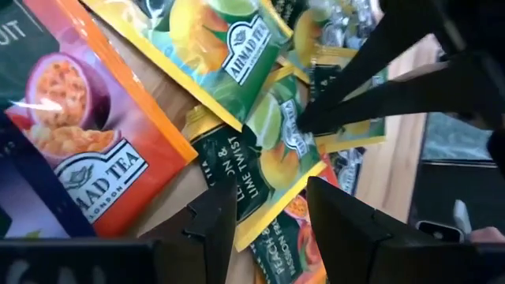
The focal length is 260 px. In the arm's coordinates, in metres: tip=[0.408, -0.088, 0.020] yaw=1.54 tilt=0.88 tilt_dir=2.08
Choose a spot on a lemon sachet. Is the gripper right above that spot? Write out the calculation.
Lemon sachet: at (272, 150)
Where the gripper would land: (257, 187)
Offset right in the image ≈ 0.009 m
Offset up in the image ≈ 0.017 m
Image right, in the arm's axes = (cos(yaw), sin(yaw)) = (cos(1.54), sin(1.54)) = (0.031, 1.000)
Image up, in the arm's axes = (-sin(yaw), cos(yaw)) = (-1.000, 0.031)
Move = offset right × image right + offset up × image up = 0.009 × (0.031, 1.000) + 0.017 × (-1.000, 0.031) = (-0.017, 0.010) m
Target = tip + move = (0.408, -0.088) + (-0.017, 0.010) = (0.391, -0.078) m
Length of the move = √((-0.017)² + 0.010²) = 0.01972 m
Lined up (within 0.02 m)? 0.01972 < 0.02, so yes
